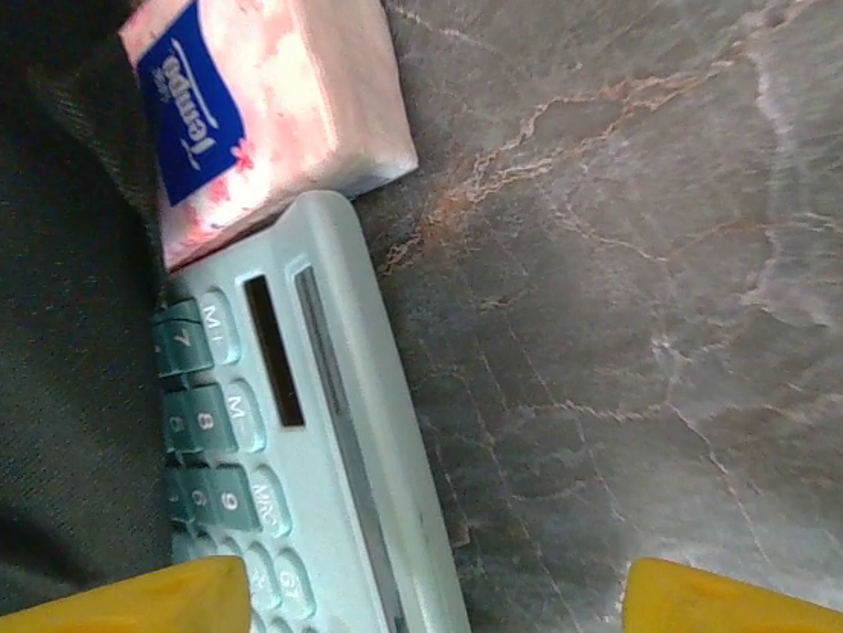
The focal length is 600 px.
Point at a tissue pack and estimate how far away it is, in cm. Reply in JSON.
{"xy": [261, 113], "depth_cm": 11.0}
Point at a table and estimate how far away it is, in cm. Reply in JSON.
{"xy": [676, 307], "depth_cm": 10.7}
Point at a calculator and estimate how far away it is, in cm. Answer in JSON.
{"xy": [293, 502], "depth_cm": 13.2}
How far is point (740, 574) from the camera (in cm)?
11.1
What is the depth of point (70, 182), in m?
0.12
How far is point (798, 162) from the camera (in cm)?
9.2
